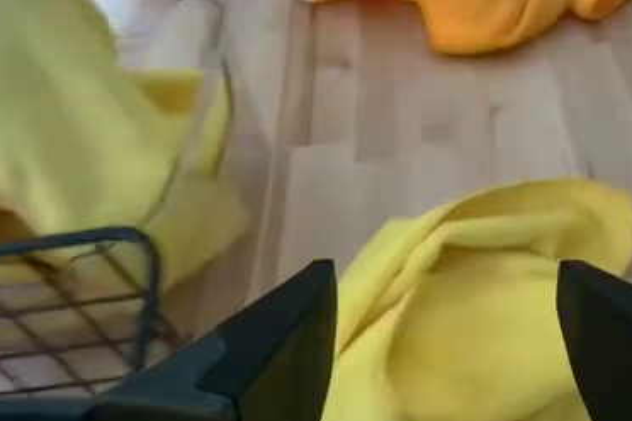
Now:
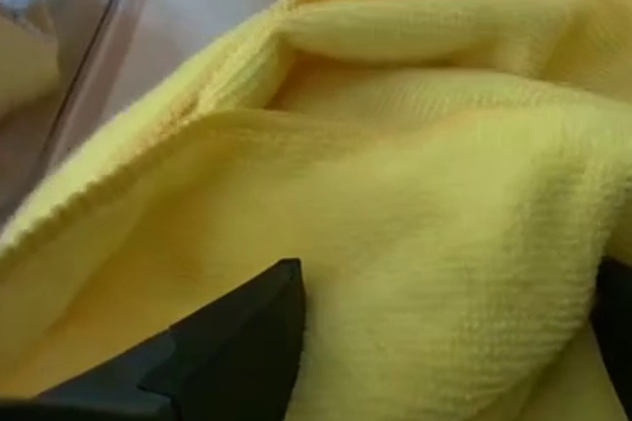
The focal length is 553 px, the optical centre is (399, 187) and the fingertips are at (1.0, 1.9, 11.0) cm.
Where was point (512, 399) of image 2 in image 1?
[561, 402]
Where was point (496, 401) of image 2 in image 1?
[553, 402]
